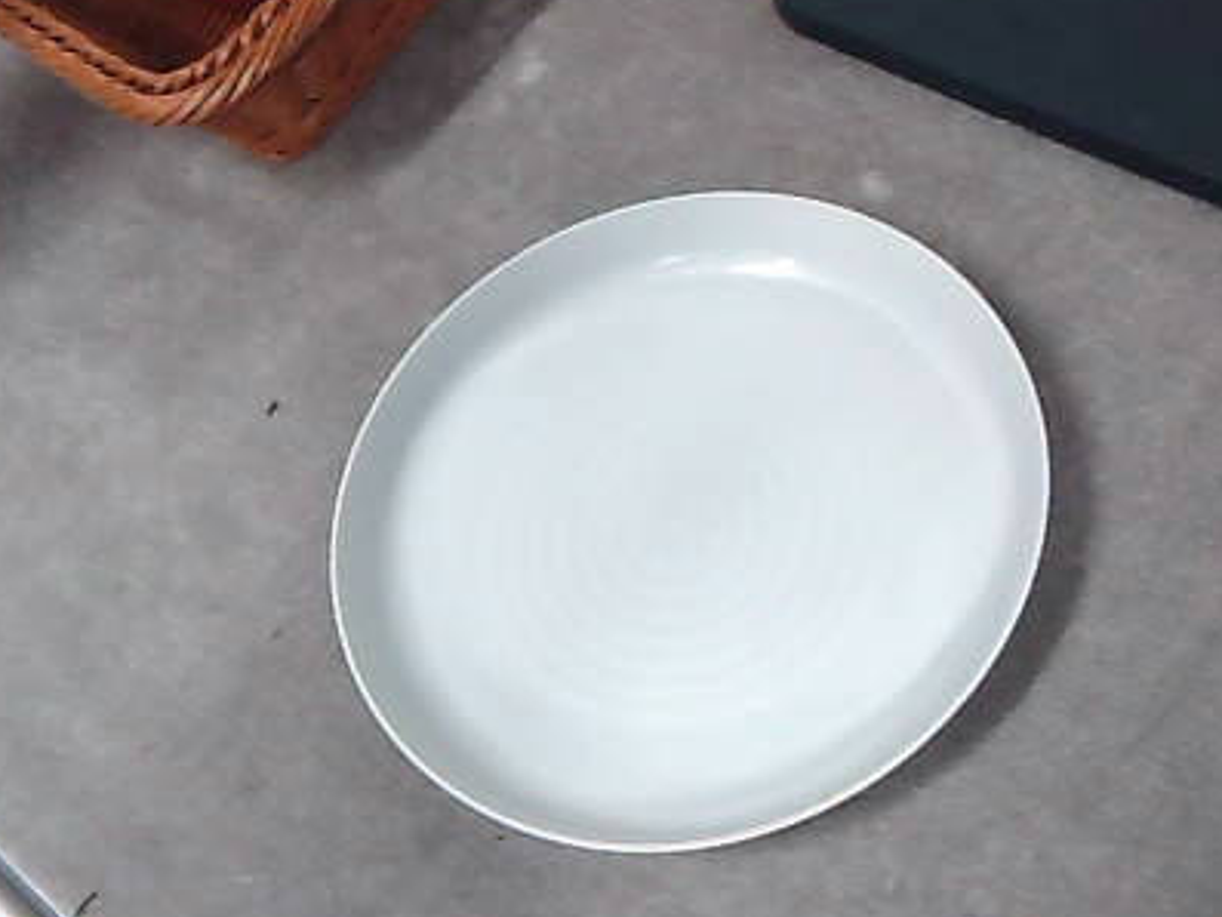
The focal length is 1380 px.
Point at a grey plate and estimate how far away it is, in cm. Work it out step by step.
Location: (694, 518)
Edge pixels: (357, 688), (1021, 357)
Apparent size = √((1021 − 357)² + (688 − 357)²) = 742 px
Actual size ≈ 18.4 cm
Distance = focal length × actual size / apparent size = 1380 × 18.4 / 742 = 34.2 cm
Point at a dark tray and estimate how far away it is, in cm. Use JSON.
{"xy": [1177, 44], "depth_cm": 36.8}
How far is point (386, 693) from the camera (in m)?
0.361
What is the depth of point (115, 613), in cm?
42.0
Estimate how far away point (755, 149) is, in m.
0.406
